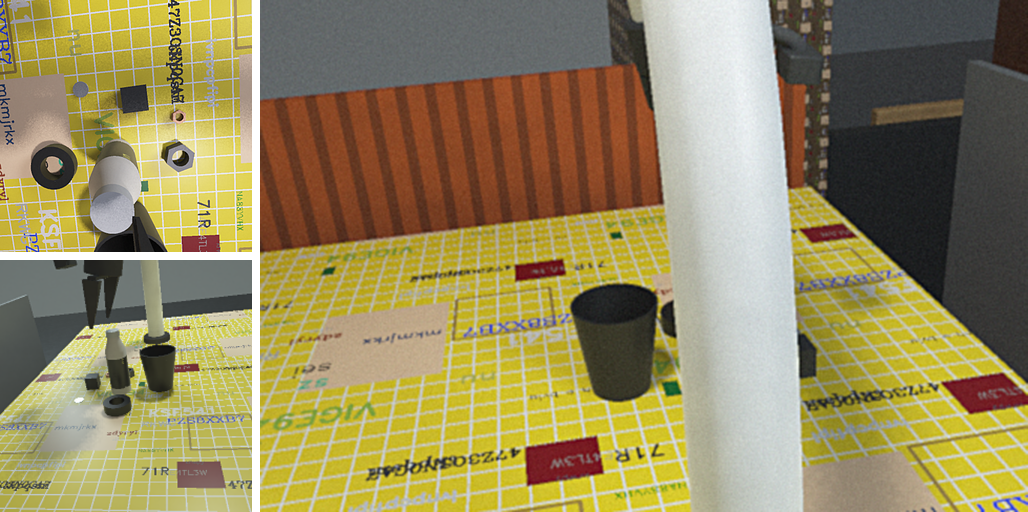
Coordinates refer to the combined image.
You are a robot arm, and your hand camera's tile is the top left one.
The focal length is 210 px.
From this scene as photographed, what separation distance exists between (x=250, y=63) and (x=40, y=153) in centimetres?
28.8

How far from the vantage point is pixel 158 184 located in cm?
28.7

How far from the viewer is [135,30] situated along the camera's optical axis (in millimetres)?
262

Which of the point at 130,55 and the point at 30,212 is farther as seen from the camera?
the point at 30,212

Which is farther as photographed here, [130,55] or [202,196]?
[202,196]

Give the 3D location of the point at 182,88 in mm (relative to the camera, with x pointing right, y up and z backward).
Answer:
(72, 48, -272)

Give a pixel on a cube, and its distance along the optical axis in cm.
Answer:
[134,98], 24.2 cm

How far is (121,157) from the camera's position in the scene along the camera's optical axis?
0.192 m

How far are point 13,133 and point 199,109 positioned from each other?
0.828ft

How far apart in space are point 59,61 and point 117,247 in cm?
25.3

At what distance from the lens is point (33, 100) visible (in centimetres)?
27.0

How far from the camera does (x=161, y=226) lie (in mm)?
295

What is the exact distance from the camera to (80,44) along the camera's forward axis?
0.263 metres

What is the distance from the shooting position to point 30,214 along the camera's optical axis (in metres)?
0.291

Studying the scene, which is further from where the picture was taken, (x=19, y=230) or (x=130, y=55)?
(x=19, y=230)

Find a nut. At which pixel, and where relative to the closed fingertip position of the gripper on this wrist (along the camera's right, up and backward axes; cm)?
(184,163), offset (12.1, 0.4, -16.4)

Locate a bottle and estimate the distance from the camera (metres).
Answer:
(114, 184), 0.149 metres

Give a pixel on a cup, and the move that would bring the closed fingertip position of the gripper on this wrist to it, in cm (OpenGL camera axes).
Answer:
(127, 239), offset (4.8, -10.5, -17.6)

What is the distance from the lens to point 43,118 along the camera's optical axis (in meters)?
0.274

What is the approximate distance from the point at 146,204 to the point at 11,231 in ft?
0.662

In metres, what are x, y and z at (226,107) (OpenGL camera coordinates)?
(0.128, 0.024, -0.275)

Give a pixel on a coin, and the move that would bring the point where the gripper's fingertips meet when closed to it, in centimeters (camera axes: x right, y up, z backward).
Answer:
(80, 89), offset (-1.3, 9.9, -15.7)
